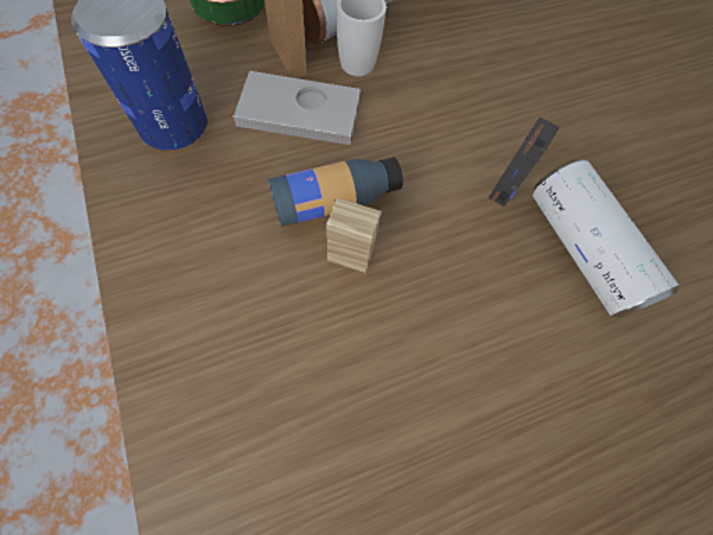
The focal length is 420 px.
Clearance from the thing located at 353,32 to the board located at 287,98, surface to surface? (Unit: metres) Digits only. 0.029
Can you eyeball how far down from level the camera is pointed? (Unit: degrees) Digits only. 67
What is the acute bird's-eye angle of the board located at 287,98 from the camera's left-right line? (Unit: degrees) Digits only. 9
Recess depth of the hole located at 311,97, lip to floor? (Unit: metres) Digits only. 0.008
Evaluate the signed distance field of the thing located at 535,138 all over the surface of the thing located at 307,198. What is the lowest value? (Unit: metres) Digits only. 0.086
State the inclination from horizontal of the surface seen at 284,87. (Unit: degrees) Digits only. 0
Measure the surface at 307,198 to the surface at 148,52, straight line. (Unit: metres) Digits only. 0.156
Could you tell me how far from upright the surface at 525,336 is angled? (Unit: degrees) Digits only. 90
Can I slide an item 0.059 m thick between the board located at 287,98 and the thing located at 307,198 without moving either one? No.
